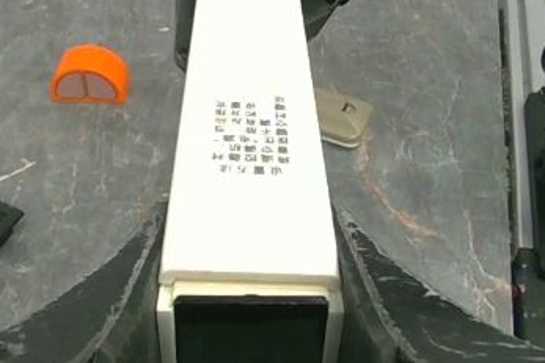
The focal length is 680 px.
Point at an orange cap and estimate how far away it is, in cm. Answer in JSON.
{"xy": [91, 76], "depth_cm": 57.8}
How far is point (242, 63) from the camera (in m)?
0.15
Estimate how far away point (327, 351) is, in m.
0.11
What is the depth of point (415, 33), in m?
0.68
